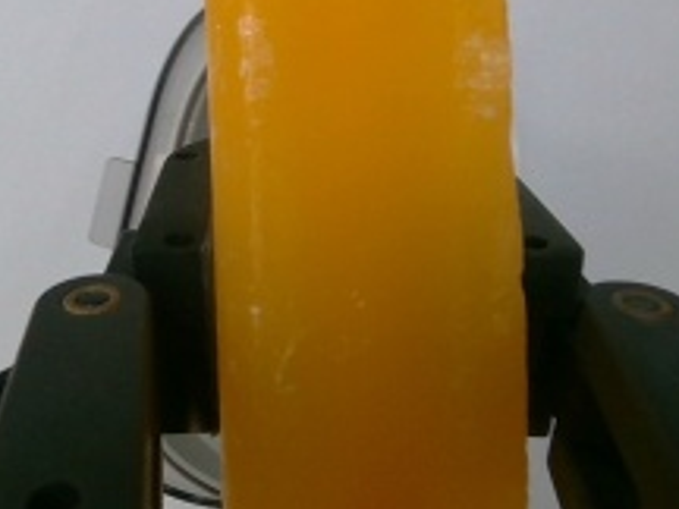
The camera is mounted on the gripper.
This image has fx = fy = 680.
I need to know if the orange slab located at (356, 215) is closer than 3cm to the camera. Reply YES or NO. NO
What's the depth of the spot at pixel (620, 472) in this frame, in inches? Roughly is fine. Roughly 3in from the viewpoint.
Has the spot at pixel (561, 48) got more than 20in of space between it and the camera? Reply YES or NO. NO
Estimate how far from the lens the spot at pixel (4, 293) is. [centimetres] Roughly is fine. I'd say 22cm.
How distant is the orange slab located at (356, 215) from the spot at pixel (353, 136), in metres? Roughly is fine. Best guess: 0.01m.
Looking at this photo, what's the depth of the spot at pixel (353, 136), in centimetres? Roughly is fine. It's roughly 8cm from the lens.
